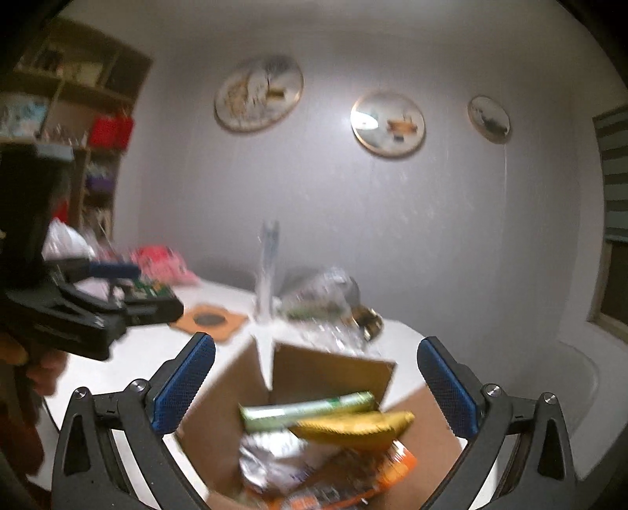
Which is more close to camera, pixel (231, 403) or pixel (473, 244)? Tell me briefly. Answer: Of the two, pixel (231, 403) and pixel (473, 244), the one nearest the camera is pixel (231, 403).
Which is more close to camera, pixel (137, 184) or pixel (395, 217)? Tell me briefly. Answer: Of the two, pixel (137, 184) and pixel (395, 217), the one nearest the camera is pixel (395, 217).
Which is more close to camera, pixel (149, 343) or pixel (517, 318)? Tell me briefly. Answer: Of the two, pixel (149, 343) and pixel (517, 318), the one nearest the camera is pixel (149, 343).
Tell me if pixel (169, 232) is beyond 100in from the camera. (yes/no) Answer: No
